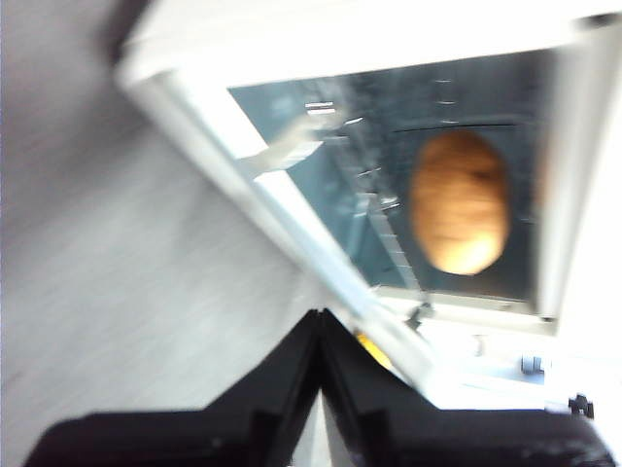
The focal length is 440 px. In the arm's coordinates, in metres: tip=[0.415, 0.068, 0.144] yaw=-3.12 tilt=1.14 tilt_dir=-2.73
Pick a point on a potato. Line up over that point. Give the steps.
Potato: at (459, 201)
Spot straight below the gripper: (27, 307)
Error right in the picture ≈ 0.155 m
Error up in the picture ≈ 0.047 m
Picture right, in the arm's axes = (cos(yaw), sin(yaw)) = (cos(-3.12), sin(-3.12)) = (-1.000, -0.022)
Picture up, in the arm's axes = (-sin(yaw), cos(yaw)) = (0.022, -1.000)
Move = error right × picture right + error up × picture up = 0.155 × (-1.000, -0.022) + 0.047 × (0.022, -1.000) = (-0.154, -0.050) m
New position = tip + move = (0.415, 0.068) + (-0.154, -0.050) = (0.261, 0.018) m
Length of the move = √((-0.154)² + (-0.050)²) = 0.162 m
Lined up before moving (within 0.02 m)? 0.162 ≥ 0.02, so no
